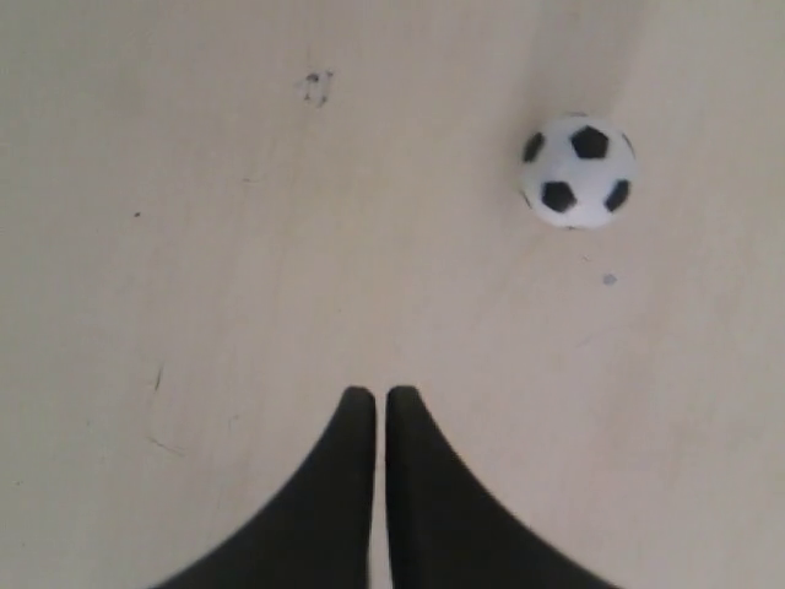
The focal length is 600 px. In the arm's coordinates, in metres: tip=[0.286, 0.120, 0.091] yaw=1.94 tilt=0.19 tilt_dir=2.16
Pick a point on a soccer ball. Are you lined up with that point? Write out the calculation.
Soccer ball: at (579, 172)
Where the gripper would land: (335, 277)
Offset right in the image: about 0.068 m
Offset up in the image: about 0.041 m
Image right, in the arm's axes = (cos(yaw), sin(yaw)) = (cos(1.94), sin(1.94)) = (-0.361, 0.933)
Image up, in the arm's axes = (-sin(yaw), cos(yaw)) = (-0.933, -0.361)
Move = offset right * image right + offset up * image up = 0.068 * (-0.361, 0.933) + 0.041 * (-0.933, -0.361) = (-0.063, 0.049) m
New position = tip + move = (0.286, 0.120) + (-0.063, 0.049) = (0.223, 0.169) m
Length of the move = sqrt((-0.063)^2 + 0.049^2) = 0.080 m
Lined up (within 0.02 m)? 0.080 >= 0.02, so no
